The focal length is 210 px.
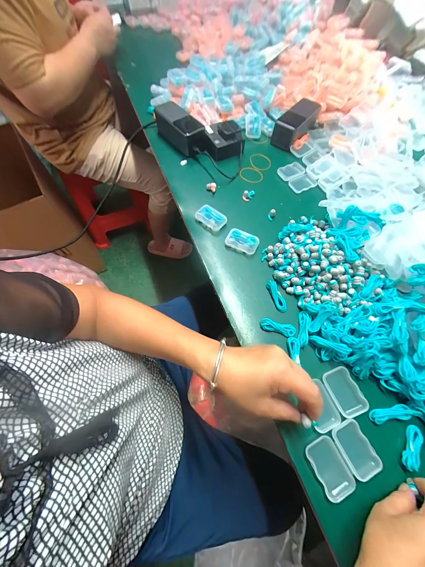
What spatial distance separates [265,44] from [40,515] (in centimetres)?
103.7

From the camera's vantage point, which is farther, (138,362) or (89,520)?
(138,362)

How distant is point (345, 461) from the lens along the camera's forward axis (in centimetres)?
24.7

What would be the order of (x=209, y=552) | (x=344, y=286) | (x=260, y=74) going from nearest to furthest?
1. (x=344, y=286)
2. (x=260, y=74)
3. (x=209, y=552)

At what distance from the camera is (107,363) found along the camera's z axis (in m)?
0.27

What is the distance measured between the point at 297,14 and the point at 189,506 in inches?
46.70

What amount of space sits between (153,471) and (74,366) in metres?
0.19

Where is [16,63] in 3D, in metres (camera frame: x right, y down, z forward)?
(-0.498, -0.558, 0.543)

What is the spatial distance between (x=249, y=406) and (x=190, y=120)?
50.8 centimetres

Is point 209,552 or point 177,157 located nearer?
point 177,157

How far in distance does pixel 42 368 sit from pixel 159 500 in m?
0.27

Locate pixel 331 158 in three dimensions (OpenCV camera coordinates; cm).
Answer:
(25.3, -26.5, 45.4)

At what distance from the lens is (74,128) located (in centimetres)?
69.1

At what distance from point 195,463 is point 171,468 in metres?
0.05

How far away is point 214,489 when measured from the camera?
349 mm

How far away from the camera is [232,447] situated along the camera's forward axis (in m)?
0.41

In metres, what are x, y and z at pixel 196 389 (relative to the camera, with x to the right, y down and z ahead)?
(-0.037, 0.246, 0.495)

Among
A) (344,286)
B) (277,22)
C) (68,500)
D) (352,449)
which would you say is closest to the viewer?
(68,500)

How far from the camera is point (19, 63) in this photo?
54.3 centimetres

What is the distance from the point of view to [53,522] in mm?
165

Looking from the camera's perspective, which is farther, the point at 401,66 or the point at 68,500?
the point at 401,66

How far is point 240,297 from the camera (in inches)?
13.38

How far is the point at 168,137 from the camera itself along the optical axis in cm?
49.6
